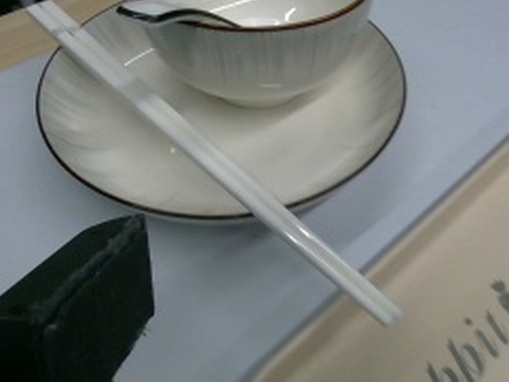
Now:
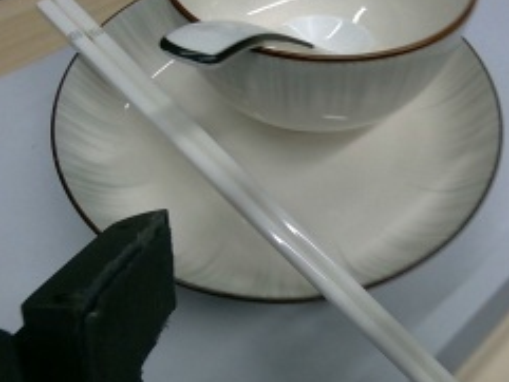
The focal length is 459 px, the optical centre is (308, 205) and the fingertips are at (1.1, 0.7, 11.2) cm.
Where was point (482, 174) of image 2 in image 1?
[388, 128]
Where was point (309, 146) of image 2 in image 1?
[257, 118]
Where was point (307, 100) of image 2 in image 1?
[239, 67]
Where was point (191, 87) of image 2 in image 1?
[159, 76]
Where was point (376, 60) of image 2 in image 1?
[288, 30]
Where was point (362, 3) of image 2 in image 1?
[291, 4]
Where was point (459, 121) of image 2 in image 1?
[377, 95]
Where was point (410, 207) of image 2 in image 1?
[334, 161]
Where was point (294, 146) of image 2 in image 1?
[245, 118]
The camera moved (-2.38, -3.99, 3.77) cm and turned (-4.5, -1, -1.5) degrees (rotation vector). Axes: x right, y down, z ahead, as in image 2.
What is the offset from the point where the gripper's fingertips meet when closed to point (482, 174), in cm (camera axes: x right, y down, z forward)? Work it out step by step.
Same point in image 1: (388, 128)
Lens distortion: small
With the camera's turn undone = (388, 128) rotated by (4.5, 1, 1.5) degrees = (400, 92)
Shift in x = 400 − 482 = -82 px
Pixels from centre = 400 − 308 = 92 px
Depth = (focal length × move right − pixels from centre × move ahead) / shift = (459 × (-2.38) − 92 × 3.77) / (-82) = (-1092.42 − 346.84) / (-82) = -1439.26 / (-82) = 17.6 cm
Right of the camera = (x − centre x) × depth / focal length = (482 − 308) × 17.6 / 459 = 6.7 cm
Down from the camera = (y − centre y) × depth / focal length = (174 − 205) × 17.6 / 459 = -1.2 cm
Offset = (right, down, depth) − fingertips = (6.7, -1.2, 17.6) − (1.1, 0.7, 11.2) = (5.6, -1.9, 6.4) cm
Between the fingers? no
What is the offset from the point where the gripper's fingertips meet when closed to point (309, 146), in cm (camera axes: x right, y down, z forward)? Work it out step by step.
Same point in image 1: (257, 118)
Lens distortion: small
With the camera's turn undone = (257, 118) rotated by (4.5, 1, 1.5) degrees = (267, 79)
Shift in y = 79 − 146 = -67 px
Pixels from centre = 79 − 205 = -126 px
Depth = (focal length × move down − pixels from centre × move ahead) / shift = (459 × (-3.99) − (-126) × 3.77) / (-67) = (-1831.41 − (-475.02)) / (-67) = -1356.39 / (-67) = 20.2 cm
Right of the camera = (x − centre x) × depth / focal length = (309 − 308) × 20.2 / 459 = 0.0 cm
Down from the camera = (y − centre y) × depth / focal length = (146 − 205) × 20.2 / 459 = -2.6 cm
Offset = (right, down, depth) − fingertips = (0.0, -2.6, 20.2) − (1.1, 0.7, 11.2) = (-1.1, -3.3, 9.0) cm
Between the fingers? no
